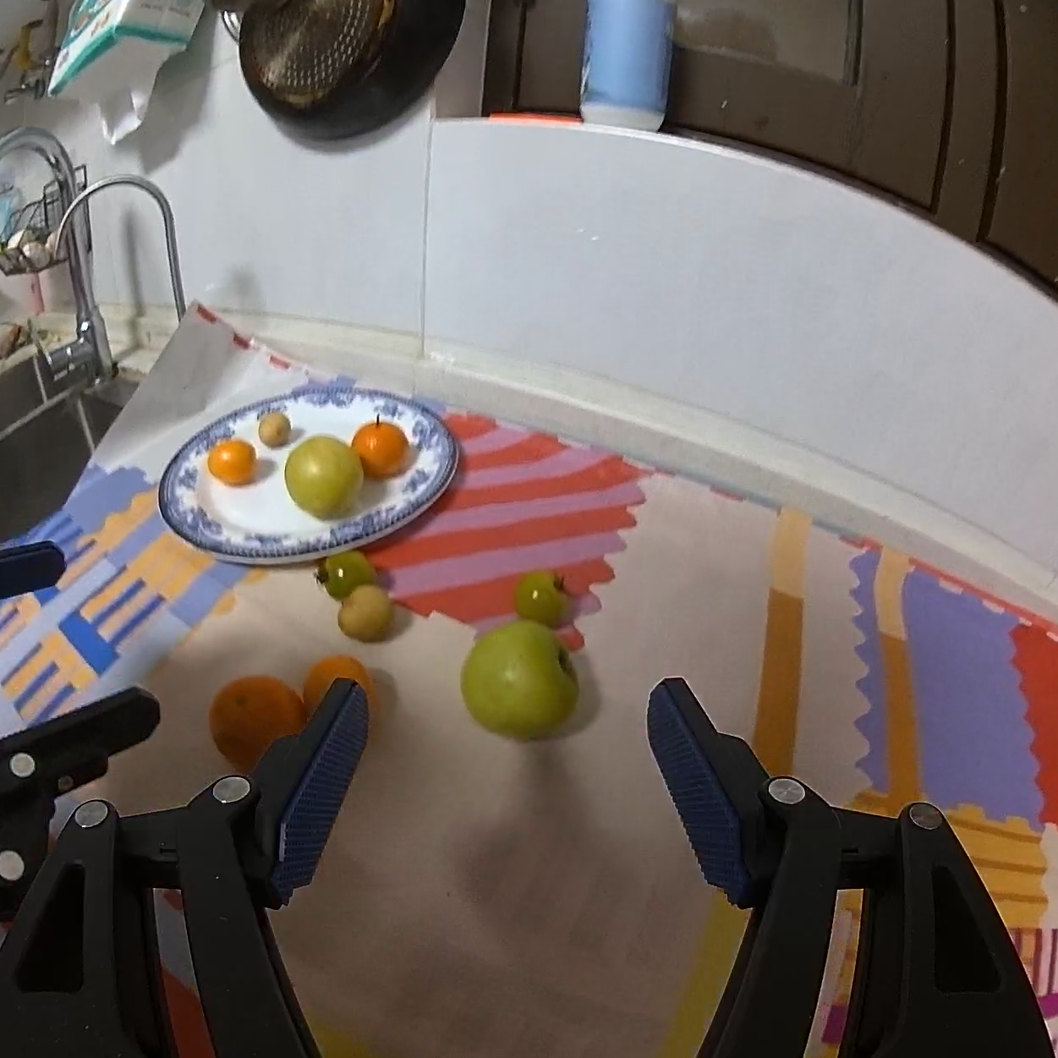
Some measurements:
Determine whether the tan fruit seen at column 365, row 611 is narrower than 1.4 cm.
nope
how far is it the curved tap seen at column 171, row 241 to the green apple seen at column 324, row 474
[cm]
30.6 cm
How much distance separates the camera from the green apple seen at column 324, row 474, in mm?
289 mm
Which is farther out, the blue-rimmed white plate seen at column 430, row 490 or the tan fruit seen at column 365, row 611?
the blue-rimmed white plate
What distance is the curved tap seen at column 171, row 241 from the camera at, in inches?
13.2 in
